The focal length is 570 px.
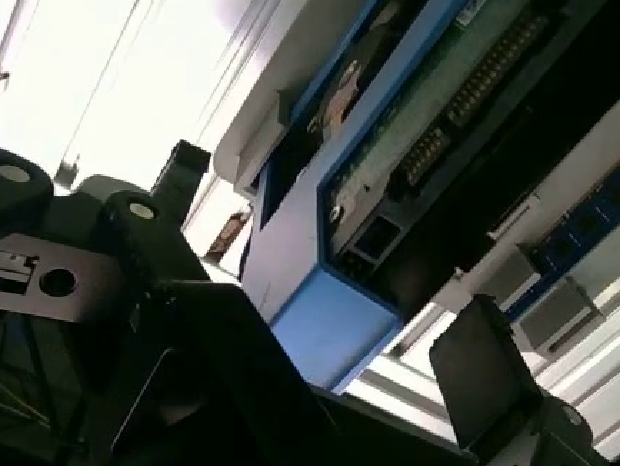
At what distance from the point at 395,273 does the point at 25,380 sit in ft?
4.867

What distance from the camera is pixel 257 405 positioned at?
0.238ft

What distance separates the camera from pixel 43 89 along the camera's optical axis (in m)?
0.247

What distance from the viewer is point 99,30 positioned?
23.6 centimetres

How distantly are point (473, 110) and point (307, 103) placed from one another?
13.1 cm

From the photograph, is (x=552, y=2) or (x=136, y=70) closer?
(x=552, y=2)

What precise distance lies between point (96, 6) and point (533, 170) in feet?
0.649

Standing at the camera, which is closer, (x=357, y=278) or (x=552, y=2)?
(x=552, y=2)

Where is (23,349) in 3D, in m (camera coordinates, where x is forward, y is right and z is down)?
(1.308, -0.680, 0.276)

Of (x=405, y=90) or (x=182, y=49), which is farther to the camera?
(x=182, y=49)

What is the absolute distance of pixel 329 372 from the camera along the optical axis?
0.117 metres

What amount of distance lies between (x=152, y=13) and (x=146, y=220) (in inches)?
6.24

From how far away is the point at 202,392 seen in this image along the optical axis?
78 mm

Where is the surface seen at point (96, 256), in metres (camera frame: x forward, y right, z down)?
(0.097, -0.037, 0.004)

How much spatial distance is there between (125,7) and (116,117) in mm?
47

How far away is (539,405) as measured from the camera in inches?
4.68

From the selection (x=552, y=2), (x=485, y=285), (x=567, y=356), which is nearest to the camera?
(x=552, y=2)

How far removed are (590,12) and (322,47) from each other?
0.159 metres

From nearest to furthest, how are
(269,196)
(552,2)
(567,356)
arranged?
(552,2), (269,196), (567,356)

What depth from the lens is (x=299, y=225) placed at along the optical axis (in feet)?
0.442

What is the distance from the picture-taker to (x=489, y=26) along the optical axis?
4.06 inches

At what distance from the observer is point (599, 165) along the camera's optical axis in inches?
10.40

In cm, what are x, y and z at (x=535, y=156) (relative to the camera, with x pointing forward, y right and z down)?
(10.1, 3.9, -1.3)
